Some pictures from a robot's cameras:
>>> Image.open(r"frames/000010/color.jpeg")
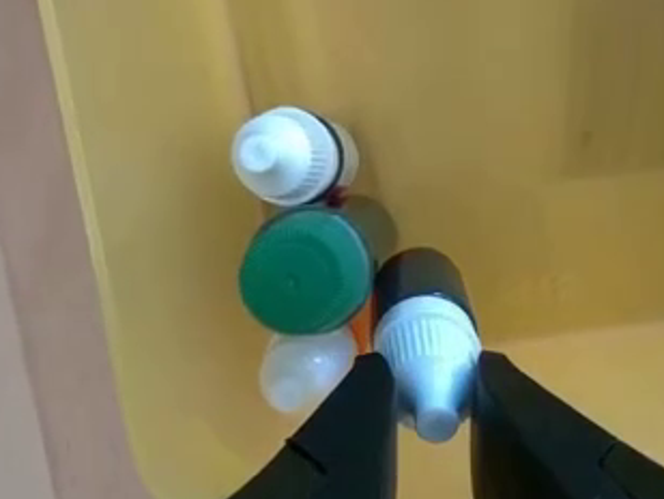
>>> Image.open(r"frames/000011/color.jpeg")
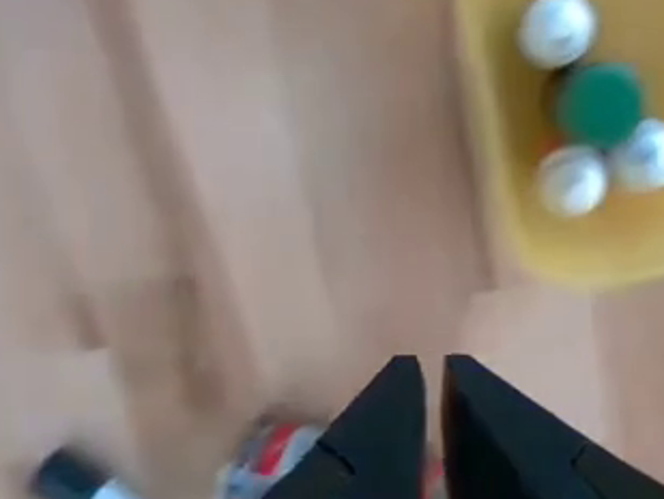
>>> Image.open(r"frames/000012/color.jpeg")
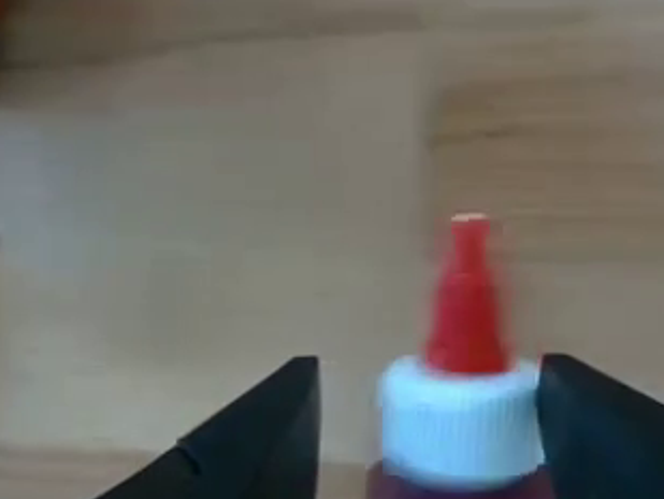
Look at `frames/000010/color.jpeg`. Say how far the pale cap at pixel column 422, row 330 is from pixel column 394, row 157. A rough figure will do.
7 centimetres

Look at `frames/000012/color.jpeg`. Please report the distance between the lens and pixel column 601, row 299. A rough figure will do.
12 centimetres

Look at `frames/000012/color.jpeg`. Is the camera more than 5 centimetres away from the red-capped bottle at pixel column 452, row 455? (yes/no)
Yes

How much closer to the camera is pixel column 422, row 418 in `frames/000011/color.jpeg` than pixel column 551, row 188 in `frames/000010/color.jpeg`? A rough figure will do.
7 centimetres

